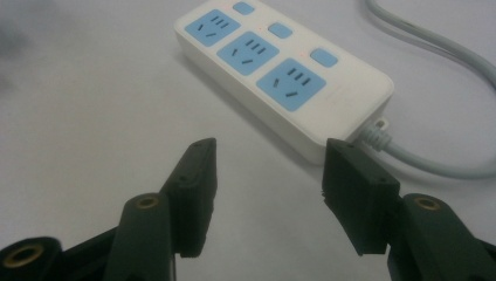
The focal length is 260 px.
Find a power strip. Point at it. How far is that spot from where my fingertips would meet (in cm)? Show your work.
Where the fingertips would meet: at (267, 155), depth ~ 11.2 cm
Power strip: at (281, 73), depth ~ 17.0 cm
Ahead = object depth - fingertip depth = 17.0 - 11.2 = 5.8 cm
Right of the fingertips ~ 1.4 cm
Down from the fingertips ~ -5.1 cm
Straight-line distance = sqrt(ahead**2 + right**2 + down**2) = sqrt(5.8**2 + 1.4**2 + (-5.1)**2) = 7.8 cm
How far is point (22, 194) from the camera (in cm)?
17.5
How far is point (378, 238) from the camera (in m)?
0.073
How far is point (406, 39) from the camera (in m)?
0.216
